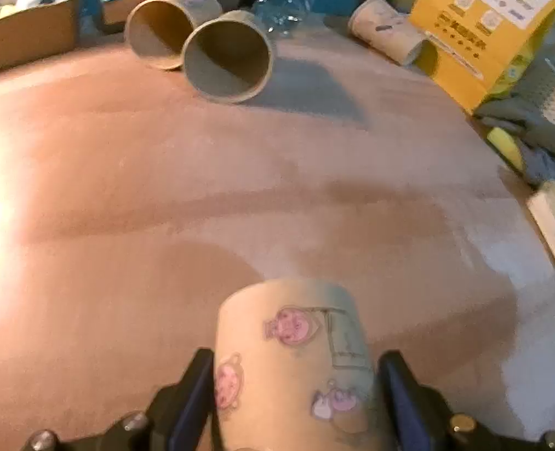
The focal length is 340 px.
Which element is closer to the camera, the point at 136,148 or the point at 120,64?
the point at 136,148

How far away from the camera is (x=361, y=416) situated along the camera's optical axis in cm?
7.7

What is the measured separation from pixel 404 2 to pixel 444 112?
0.246m

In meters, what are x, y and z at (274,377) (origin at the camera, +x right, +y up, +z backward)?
(-0.001, -0.040, -0.082)

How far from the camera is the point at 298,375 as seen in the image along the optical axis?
0.269 feet

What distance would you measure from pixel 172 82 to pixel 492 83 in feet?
1.132

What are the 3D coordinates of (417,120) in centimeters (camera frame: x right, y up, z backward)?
(14.2, 11.4, -31.9)

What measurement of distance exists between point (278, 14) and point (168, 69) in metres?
0.139

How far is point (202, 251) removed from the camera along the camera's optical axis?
0.189 m

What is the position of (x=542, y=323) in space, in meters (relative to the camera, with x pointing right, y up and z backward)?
(0.233, -0.077, -0.220)

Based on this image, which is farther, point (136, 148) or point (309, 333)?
point (136, 148)

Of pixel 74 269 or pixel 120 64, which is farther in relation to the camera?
pixel 120 64

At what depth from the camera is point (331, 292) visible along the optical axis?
0.352 feet

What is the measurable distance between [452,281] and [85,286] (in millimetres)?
240

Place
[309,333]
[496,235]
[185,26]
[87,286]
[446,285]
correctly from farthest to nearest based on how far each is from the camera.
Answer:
[185,26]
[496,235]
[446,285]
[87,286]
[309,333]

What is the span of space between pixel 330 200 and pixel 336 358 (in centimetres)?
15.3

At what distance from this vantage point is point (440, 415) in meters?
0.069

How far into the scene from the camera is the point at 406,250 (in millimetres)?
223

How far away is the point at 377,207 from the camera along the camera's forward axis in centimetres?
23.7

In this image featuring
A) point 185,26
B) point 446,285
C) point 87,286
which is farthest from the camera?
point 185,26

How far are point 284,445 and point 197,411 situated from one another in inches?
1.13

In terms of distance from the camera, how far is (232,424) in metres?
0.079

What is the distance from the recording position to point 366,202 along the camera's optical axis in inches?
9.34
